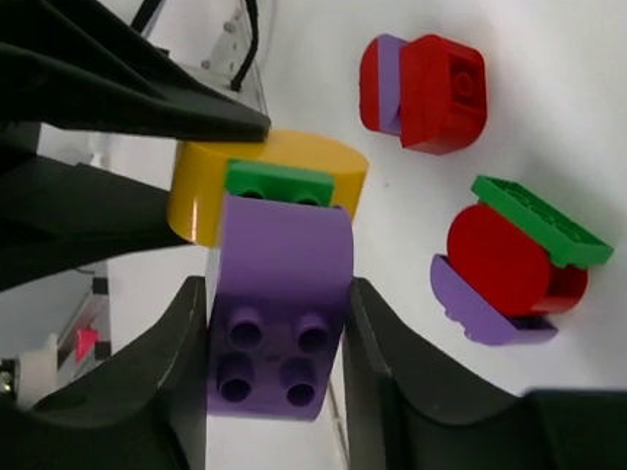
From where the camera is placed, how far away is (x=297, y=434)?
17.56 inches

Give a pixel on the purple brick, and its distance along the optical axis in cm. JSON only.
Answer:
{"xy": [278, 272], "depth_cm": 13.3}

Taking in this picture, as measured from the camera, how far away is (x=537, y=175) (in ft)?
0.973

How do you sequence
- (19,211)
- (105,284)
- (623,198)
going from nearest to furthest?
(19,211)
(623,198)
(105,284)

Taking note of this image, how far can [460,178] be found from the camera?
1.110 ft

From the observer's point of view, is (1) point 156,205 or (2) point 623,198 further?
(2) point 623,198

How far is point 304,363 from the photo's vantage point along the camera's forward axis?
5.61 inches

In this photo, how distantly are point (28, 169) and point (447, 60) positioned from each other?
0.221 metres

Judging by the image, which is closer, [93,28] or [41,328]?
[93,28]

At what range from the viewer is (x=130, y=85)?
0.553ft

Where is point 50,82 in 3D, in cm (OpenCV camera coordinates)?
(-6.6, -3.8, 13.8)

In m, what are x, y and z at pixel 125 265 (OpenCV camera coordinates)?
(-0.281, 0.046, 0.849)

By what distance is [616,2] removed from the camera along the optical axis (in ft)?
0.879

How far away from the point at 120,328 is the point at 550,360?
0.692 metres

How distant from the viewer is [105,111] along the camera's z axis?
15.0 cm

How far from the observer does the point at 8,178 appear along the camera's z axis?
0.184m

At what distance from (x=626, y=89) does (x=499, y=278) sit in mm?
103

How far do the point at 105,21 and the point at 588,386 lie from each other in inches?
9.96
